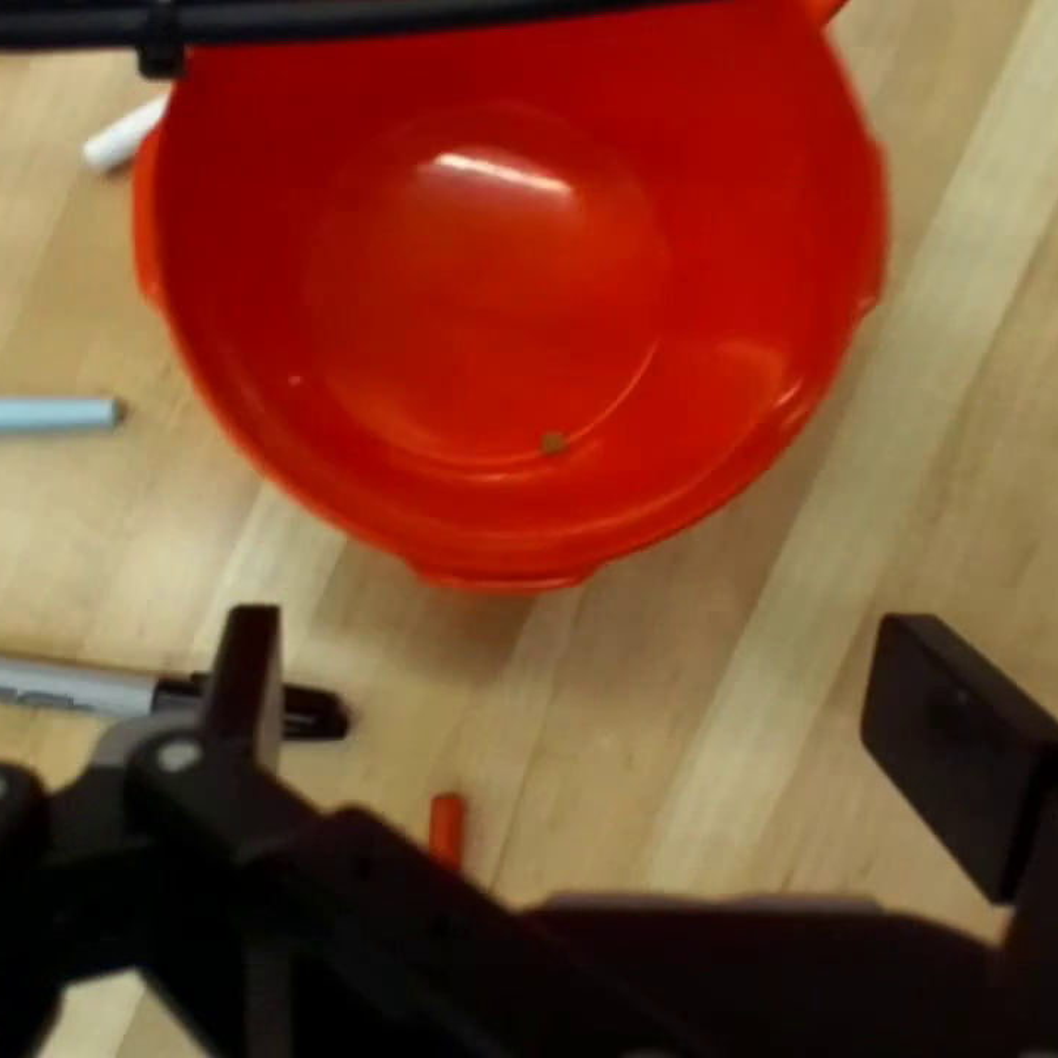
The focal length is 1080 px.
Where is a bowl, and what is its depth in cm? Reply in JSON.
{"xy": [485, 294], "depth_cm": 27.9}
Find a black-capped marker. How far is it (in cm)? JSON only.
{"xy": [31, 681], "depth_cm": 28.5}
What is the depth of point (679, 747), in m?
0.29
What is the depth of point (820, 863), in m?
0.28
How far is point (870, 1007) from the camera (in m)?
0.08
